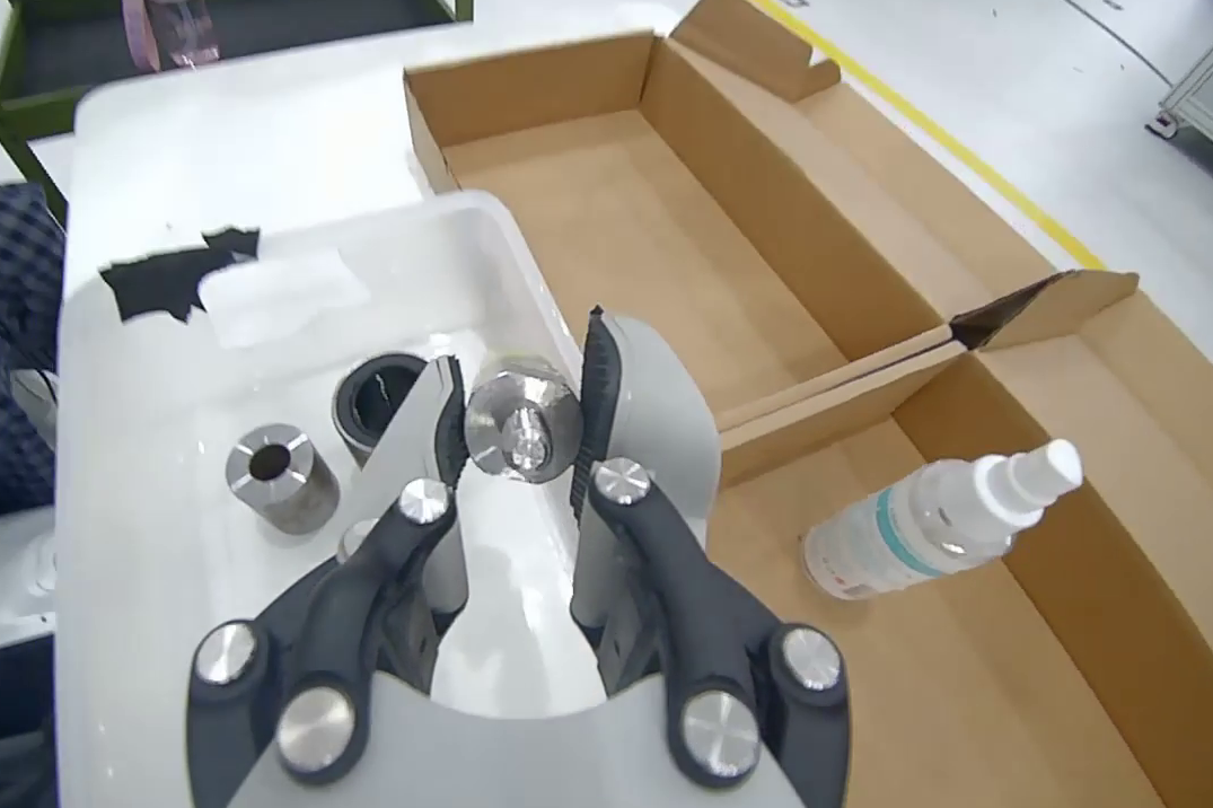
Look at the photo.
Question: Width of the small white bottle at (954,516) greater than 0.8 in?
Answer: Yes.

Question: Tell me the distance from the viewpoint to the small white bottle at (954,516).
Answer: ~18.3 cm.

